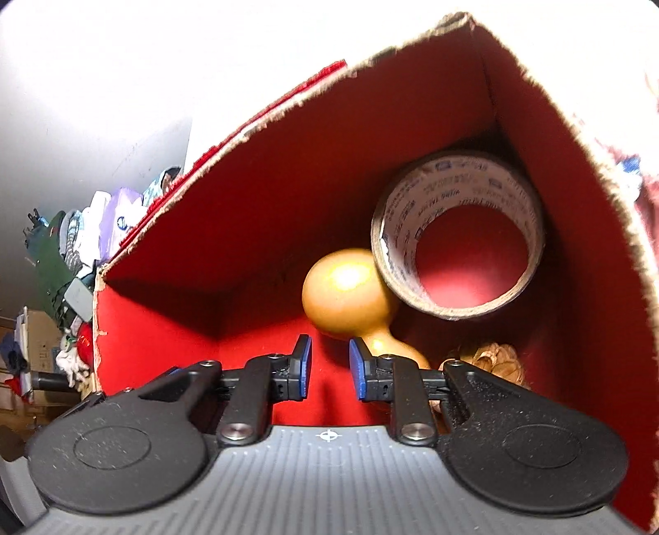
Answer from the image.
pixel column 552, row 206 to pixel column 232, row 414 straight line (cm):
12.4
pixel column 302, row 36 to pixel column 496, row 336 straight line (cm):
43.7
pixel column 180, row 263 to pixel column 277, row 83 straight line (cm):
27.4
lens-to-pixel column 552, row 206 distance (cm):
9.2
